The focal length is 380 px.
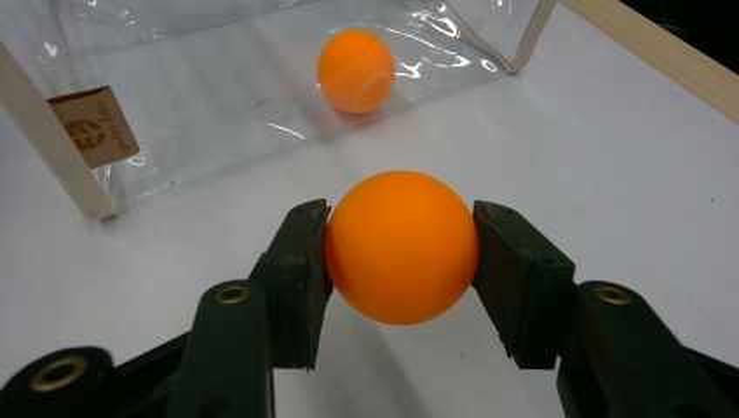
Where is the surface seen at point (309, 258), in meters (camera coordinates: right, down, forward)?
(-0.011, 0.009, 0.070)

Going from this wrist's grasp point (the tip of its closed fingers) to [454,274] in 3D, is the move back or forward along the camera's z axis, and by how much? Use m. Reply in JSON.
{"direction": "back", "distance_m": 0.037}

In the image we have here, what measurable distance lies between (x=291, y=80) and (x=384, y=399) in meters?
0.175

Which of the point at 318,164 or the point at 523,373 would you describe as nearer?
the point at 523,373

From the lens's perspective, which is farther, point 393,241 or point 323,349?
point 323,349

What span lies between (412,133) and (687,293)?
148 mm

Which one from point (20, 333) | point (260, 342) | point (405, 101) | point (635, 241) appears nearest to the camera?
point (260, 342)

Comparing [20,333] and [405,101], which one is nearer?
[20,333]

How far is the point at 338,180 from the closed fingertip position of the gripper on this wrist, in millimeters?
81

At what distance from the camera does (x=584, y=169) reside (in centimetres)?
20.3

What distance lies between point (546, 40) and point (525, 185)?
0.449 ft

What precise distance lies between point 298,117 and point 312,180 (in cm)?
4.3

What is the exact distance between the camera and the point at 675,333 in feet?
0.517

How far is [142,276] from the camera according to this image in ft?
0.503

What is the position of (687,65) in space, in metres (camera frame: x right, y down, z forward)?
(0.254, -0.114, 0.299)

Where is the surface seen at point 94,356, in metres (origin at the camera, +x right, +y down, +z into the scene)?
(-0.040, 0.022, 0.055)

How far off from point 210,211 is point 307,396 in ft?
0.297

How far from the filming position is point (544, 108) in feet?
0.745

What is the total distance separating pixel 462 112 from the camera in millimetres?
220

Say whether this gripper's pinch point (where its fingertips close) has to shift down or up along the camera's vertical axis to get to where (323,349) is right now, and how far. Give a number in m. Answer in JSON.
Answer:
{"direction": "down", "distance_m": 0.047}

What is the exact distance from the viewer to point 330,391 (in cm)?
13.6

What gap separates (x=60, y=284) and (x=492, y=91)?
238mm

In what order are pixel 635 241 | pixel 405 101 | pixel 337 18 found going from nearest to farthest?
pixel 635 241
pixel 405 101
pixel 337 18

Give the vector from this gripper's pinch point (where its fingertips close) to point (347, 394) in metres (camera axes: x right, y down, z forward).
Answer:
(-0.016, 0.060, 0.023)

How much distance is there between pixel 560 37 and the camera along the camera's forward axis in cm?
27.0

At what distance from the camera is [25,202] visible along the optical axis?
0.167 m

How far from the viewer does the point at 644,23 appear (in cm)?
32.9
